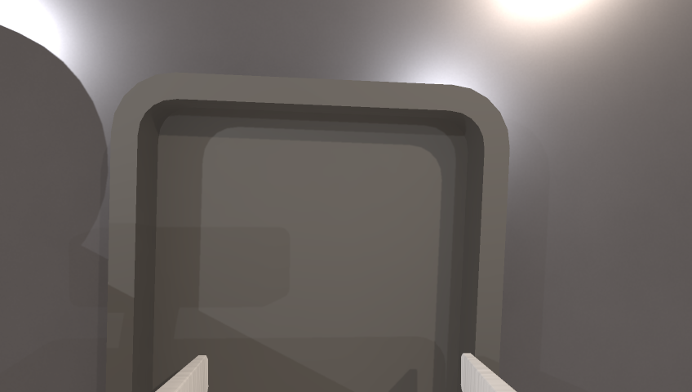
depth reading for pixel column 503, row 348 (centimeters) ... 17.8
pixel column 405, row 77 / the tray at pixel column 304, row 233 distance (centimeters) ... 6.4
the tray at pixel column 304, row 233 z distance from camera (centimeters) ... 17.0
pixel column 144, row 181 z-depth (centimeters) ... 15.6
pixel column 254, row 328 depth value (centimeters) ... 17.1
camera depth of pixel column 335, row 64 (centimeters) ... 17.2
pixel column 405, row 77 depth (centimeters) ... 17.3
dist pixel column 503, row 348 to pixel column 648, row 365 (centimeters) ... 5.4
